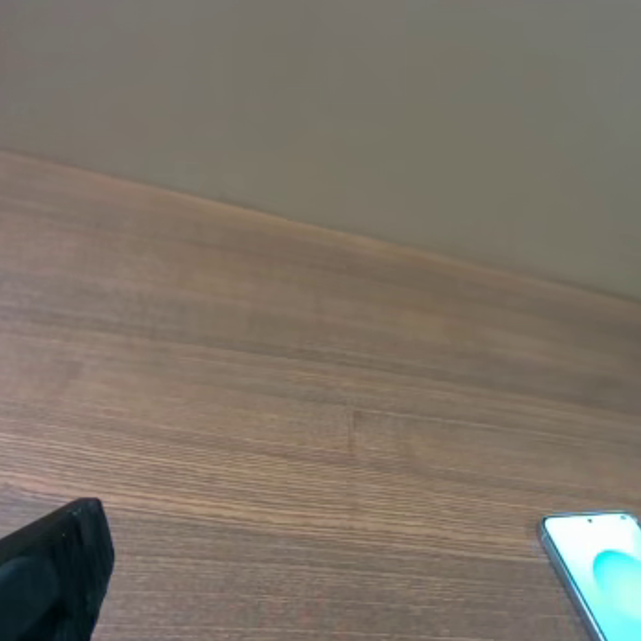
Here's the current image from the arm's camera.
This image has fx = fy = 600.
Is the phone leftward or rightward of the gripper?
Right
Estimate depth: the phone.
About 31.4 centimetres
